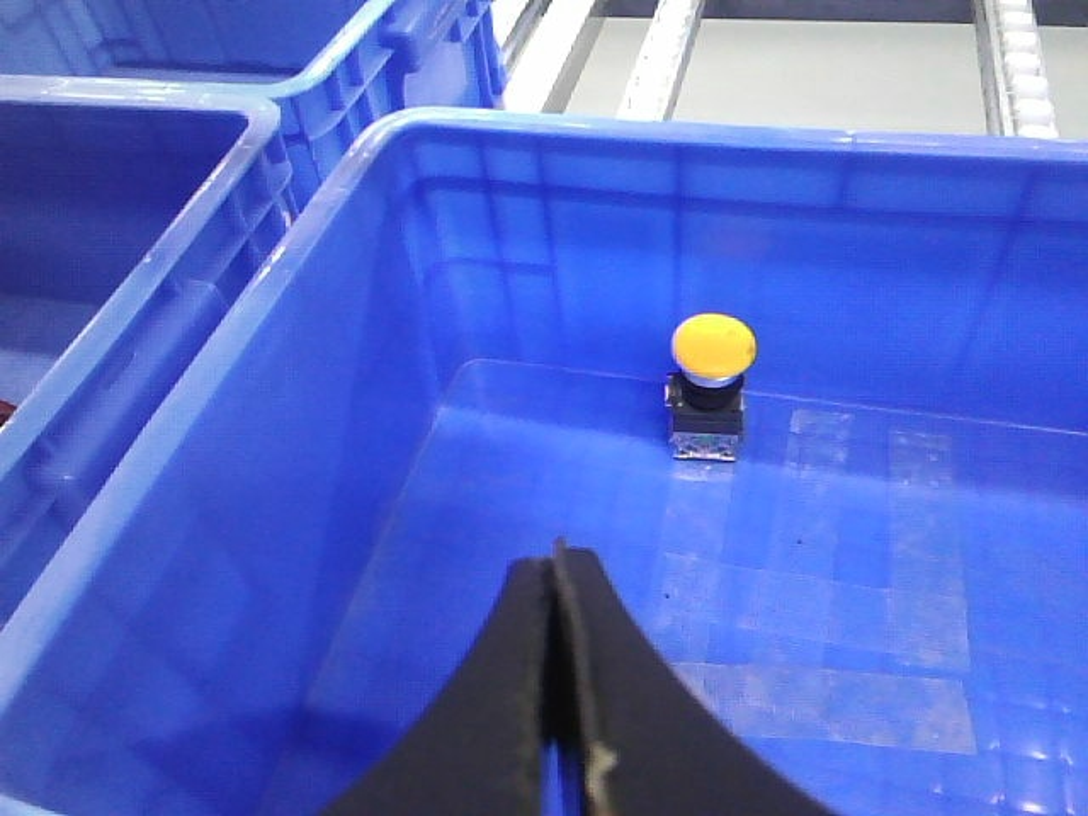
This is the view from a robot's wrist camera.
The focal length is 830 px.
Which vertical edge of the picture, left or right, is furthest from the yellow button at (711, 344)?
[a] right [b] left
[b] left
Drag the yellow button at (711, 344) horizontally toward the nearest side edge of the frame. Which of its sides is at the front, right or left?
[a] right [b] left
[a] right
